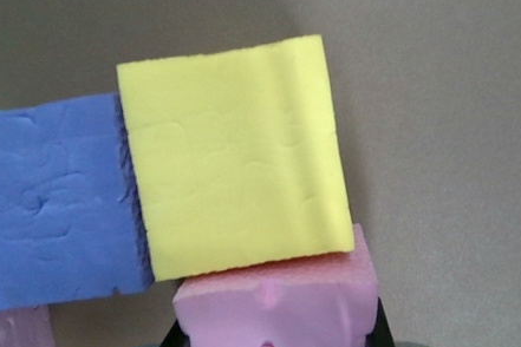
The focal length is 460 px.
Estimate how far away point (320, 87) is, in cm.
12.8
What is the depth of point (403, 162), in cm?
19.0
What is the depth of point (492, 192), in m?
0.191
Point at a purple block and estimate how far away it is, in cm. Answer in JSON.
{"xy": [37, 213], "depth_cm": 13.4}
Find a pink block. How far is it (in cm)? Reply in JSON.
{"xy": [279, 329], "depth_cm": 13.1}
